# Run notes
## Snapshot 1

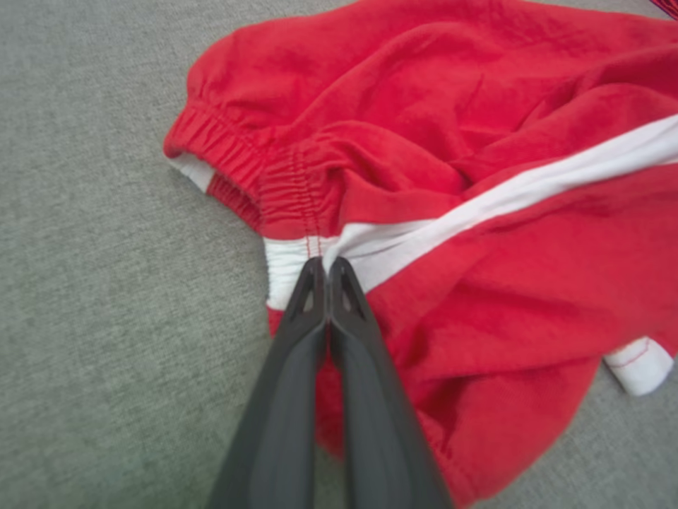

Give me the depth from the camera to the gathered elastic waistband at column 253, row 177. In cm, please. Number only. 10.8
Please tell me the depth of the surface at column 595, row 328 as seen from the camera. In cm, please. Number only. 10.4
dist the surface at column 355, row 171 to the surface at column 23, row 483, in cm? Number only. 12.4
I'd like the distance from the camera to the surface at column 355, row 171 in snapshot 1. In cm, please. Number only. 10.3
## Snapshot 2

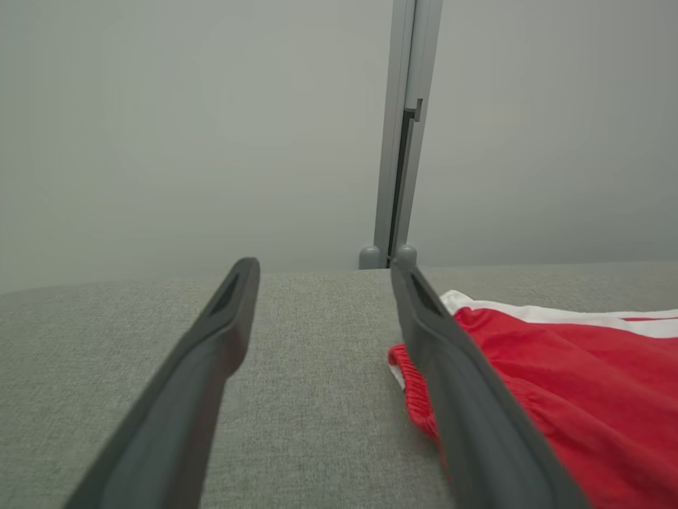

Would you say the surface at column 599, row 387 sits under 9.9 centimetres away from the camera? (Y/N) N.
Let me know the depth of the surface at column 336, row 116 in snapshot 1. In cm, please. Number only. 11.8
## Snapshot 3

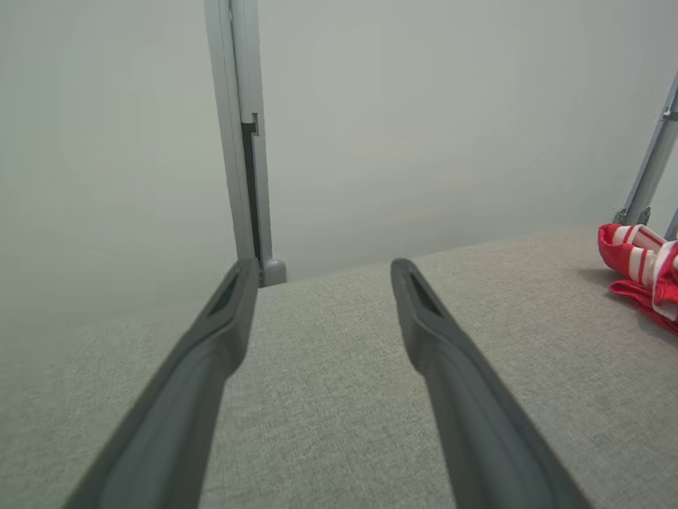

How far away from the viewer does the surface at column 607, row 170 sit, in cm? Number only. 85.0
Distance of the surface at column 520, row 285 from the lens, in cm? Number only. 35.6
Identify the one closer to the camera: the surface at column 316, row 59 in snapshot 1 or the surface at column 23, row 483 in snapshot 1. surface at column 23, row 483 in snapshot 1
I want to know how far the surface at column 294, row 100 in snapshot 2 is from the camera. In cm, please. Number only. 51.3
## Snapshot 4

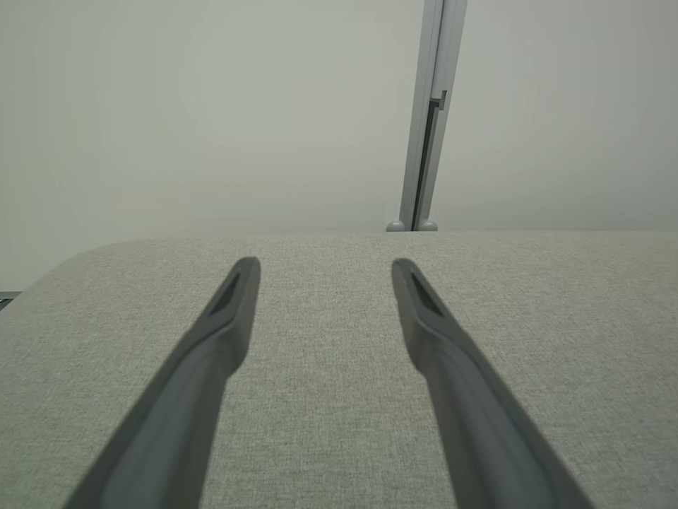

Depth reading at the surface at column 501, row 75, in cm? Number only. 59.6
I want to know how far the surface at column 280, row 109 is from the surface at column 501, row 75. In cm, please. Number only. 39.9
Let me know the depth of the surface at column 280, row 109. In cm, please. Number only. 61.6
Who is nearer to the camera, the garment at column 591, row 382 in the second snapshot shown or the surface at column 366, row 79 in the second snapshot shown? garment at column 591, row 382 in the second snapshot shown
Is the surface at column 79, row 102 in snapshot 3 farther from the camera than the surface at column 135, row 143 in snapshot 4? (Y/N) N.
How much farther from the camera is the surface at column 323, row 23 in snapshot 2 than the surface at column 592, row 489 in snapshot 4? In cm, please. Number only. 28.0
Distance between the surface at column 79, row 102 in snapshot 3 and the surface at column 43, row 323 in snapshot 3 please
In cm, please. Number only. 36.3
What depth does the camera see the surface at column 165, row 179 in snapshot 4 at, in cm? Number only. 68.3
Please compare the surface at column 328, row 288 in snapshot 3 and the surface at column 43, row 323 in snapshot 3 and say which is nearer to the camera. surface at column 328, row 288 in snapshot 3
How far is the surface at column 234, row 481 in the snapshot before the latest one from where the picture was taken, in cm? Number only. 18.6
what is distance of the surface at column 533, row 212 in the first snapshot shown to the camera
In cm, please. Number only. 10.6
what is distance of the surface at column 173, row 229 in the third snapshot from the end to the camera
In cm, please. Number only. 61.0
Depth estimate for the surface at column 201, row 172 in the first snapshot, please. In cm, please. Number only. 11.5
